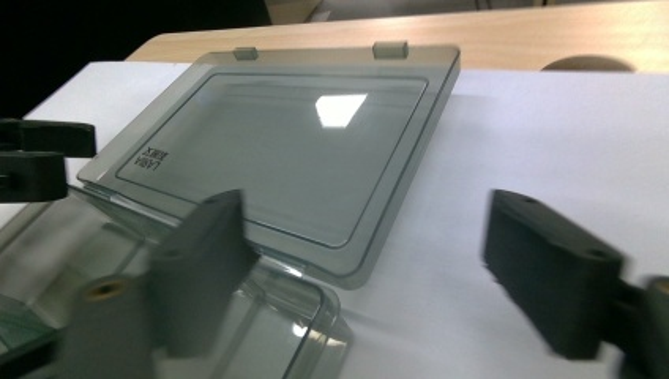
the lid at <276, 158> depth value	0.21 m
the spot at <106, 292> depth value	0.06 m
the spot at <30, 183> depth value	0.17 m
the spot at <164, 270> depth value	0.06 m
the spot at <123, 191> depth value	0.24 m
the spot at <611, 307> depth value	0.06 m
